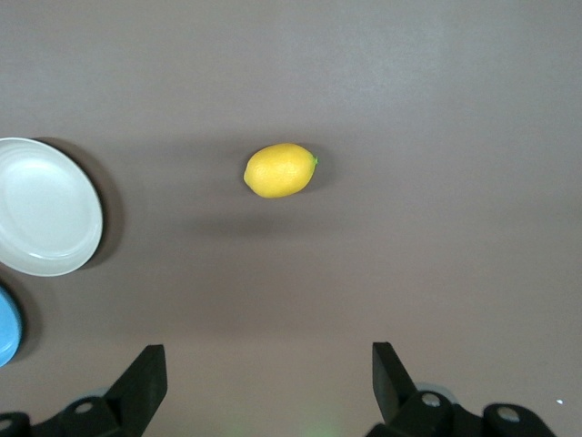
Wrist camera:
the lemon at 279,170 axial distance ahead of gripper (centimeters):
25.8
Vertical direction from the gripper's centerline to the lemon at 279,170 in wrist view:
up
